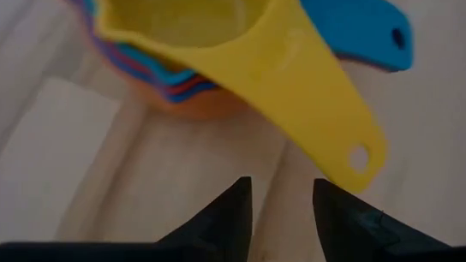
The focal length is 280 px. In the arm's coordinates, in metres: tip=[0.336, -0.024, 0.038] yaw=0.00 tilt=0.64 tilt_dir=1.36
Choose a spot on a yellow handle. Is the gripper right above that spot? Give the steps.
Yellow handle: at (330, 117)
Where the gripper would land: (269, 202)
Error right in the image: about 0.011 m
Error up in the image: about 0.024 m
Image right, in the arm's axes = (cos(yaw), sin(yaw)) = (cos(0.00), sin(0.00)) = (1.000, 0.000)
Image up, in the arm's axes = (-sin(yaw), cos(yaw)) = (0.000, 1.000)
Move = error right * image right + error up * image up = 0.011 * (1.000, 0.000) + 0.024 * (0.000, 1.000) = (0.011, 0.024) m
New position = tip + move = (0.336, -0.024) + (0.011, 0.024) = (0.347, 0.000) m
Length of the move = sqrt(0.011^2 + 0.024^2) = 0.026 m
Lined up (within 0.02 m)? 0.026 >= 0.02, so no
